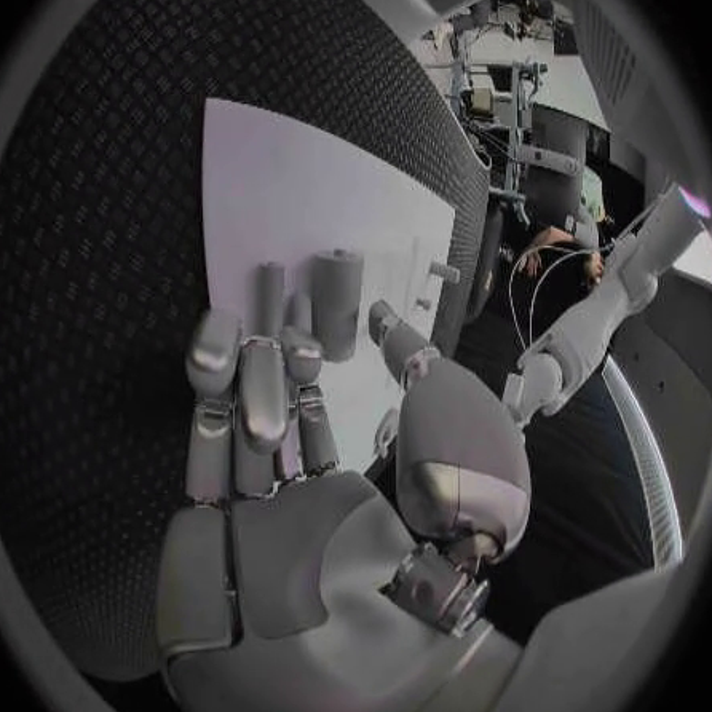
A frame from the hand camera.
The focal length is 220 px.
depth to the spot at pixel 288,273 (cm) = 12.9
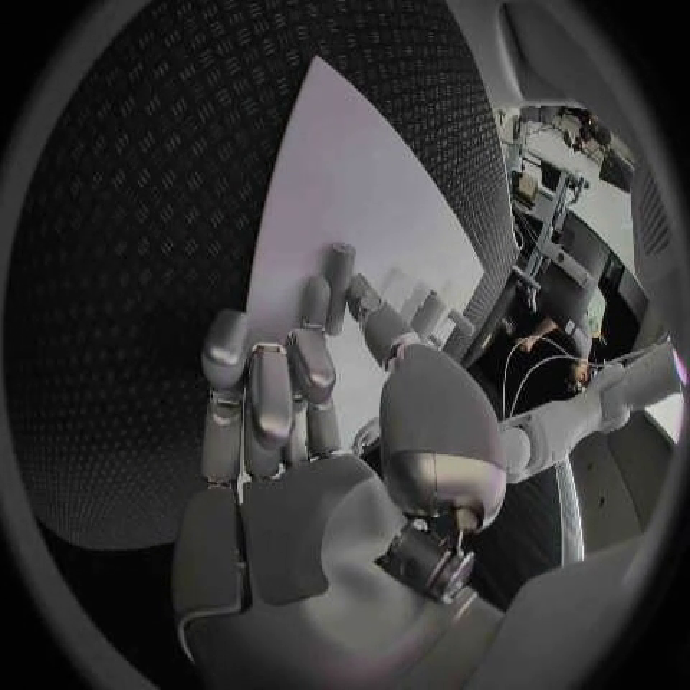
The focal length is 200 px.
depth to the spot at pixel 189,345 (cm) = 9.4
